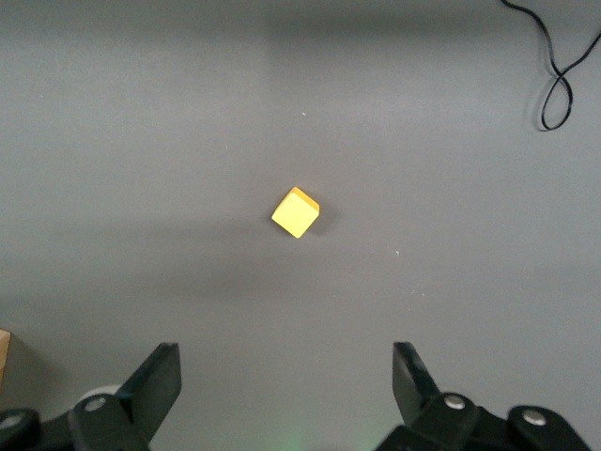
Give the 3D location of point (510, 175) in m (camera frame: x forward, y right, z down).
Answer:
(0.539, 0.310, -0.077)

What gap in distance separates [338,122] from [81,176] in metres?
0.414

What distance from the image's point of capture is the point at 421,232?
569mm

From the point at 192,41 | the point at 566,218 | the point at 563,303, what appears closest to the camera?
the point at 192,41

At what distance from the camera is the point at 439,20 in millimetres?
492

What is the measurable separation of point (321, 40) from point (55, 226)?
0.517 metres

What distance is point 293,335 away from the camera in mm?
627

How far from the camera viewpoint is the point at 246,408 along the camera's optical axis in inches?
26.44

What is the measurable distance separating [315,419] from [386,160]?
1.590ft

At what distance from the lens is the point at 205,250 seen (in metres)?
0.595

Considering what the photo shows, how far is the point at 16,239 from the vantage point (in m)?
0.609

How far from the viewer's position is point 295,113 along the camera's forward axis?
1.747 feet

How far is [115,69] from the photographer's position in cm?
53.0

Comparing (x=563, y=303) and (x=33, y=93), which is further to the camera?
(x=563, y=303)

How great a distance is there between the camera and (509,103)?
513mm

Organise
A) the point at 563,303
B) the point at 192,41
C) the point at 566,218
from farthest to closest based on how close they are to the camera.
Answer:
1. the point at 563,303
2. the point at 566,218
3. the point at 192,41

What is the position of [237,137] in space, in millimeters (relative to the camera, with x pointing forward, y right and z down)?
(546, -99, -134)

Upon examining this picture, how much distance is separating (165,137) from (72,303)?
344mm

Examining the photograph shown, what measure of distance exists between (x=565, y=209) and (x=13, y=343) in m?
0.969

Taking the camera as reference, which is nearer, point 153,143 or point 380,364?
point 153,143

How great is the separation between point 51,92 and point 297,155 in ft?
1.260

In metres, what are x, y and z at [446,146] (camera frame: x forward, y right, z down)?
(0.533, 0.211, -0.119)

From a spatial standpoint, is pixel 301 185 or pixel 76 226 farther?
pixel 76 226
